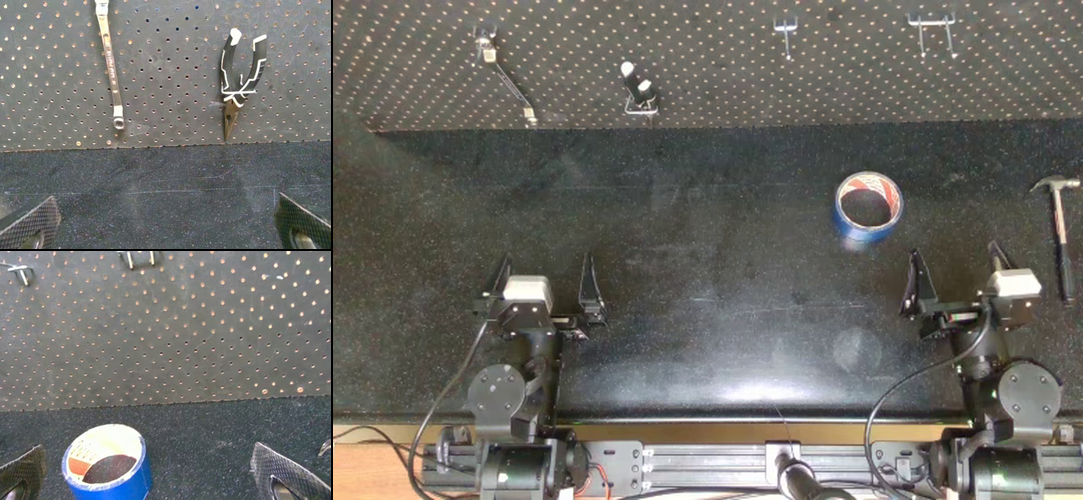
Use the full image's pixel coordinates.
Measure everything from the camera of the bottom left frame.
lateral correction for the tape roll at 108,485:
left
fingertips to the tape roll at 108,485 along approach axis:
6.0 centimetres
